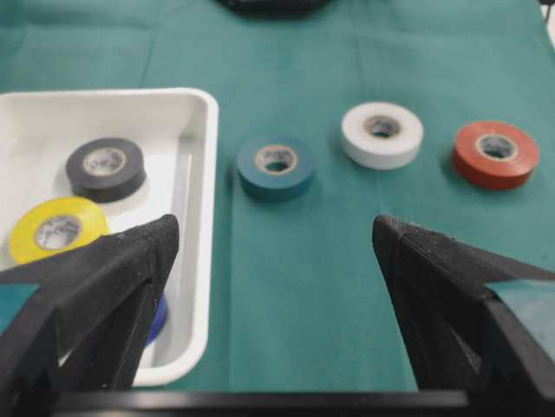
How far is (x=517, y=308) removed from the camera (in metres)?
0.092

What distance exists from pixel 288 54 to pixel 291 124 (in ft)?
0.406

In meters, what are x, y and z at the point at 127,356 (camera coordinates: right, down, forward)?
(-0.033, 0.036, 0.129)

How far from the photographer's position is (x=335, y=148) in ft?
1.750

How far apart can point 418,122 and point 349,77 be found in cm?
11.6

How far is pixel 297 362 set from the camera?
15.25 inches

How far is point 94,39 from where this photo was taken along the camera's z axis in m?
0.658

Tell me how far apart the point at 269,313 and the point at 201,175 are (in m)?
0.130

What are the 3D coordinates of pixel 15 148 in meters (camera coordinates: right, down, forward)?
(-0.245, -0.054, 0.529)

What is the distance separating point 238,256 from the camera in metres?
0.448

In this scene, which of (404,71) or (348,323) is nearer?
(348,323)

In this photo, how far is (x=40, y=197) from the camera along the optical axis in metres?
0.488

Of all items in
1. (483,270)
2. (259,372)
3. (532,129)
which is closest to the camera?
(483,270)

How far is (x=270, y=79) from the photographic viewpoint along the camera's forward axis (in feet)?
1.992

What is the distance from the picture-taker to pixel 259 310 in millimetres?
415

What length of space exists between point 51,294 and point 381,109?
1.581ft

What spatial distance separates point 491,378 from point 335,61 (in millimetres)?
572

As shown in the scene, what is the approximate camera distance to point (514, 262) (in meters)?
0.115

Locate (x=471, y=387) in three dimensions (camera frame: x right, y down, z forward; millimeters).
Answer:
(44, 40, 120)

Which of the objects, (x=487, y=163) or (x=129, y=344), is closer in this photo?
(x=129, y=344)

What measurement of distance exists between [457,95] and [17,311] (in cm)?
56.8

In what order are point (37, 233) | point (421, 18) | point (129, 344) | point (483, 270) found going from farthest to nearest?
1. point (421, 18)
2. point (37, 233)
3. point (129, 344)
4. point (483, 270)

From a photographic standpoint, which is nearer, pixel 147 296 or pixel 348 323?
pixel 147 296
